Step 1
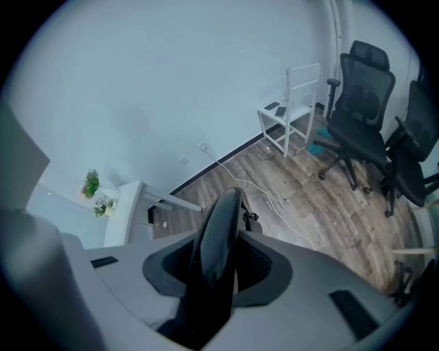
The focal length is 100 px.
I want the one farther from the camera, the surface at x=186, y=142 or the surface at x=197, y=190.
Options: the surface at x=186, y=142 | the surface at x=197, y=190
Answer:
the surface at x=197, y=190
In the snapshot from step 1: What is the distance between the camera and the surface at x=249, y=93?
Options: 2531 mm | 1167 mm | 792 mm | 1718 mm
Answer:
792 mm
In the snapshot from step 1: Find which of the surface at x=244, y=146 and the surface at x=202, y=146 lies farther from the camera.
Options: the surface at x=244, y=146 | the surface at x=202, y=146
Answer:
the surface at x=244, y=146
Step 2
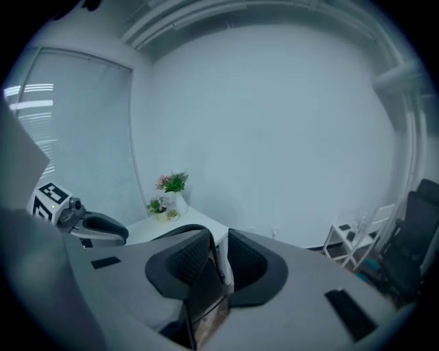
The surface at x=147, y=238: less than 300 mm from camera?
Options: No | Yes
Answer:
No
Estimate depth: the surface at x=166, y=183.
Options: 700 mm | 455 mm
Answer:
700 mm
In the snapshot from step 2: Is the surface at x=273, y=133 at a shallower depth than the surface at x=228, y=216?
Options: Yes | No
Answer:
Yes
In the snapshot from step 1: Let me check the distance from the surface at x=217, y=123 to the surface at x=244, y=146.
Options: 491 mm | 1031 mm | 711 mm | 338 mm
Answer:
491 mm
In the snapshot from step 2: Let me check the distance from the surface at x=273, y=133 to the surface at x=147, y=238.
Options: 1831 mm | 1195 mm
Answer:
1195 mm
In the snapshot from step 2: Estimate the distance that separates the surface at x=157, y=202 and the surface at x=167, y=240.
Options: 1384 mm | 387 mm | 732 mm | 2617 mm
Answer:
732 mm
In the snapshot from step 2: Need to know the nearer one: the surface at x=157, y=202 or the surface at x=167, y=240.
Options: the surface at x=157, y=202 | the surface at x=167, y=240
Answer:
the surface at x=167, y=240
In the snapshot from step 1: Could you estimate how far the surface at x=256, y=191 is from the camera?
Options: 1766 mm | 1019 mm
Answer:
1019 mm
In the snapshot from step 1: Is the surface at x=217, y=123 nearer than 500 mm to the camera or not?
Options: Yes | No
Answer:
No
